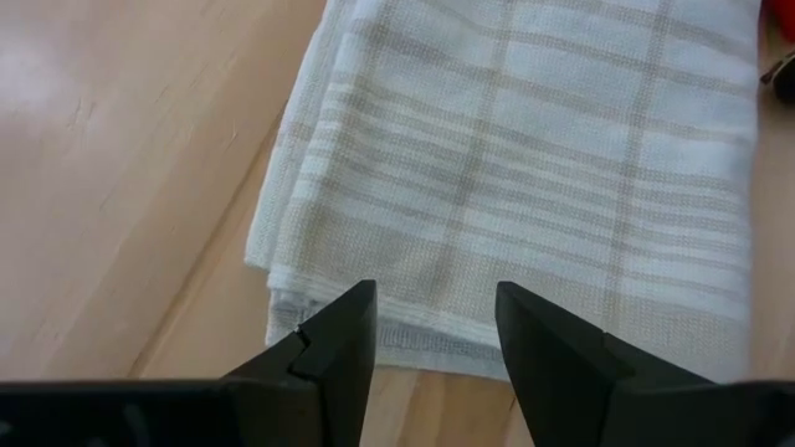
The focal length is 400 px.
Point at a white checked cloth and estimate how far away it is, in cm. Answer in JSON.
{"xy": [534, 162], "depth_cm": 15.7}
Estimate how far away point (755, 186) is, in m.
0.176
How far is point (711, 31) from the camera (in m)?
0.160
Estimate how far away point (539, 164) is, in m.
0.157
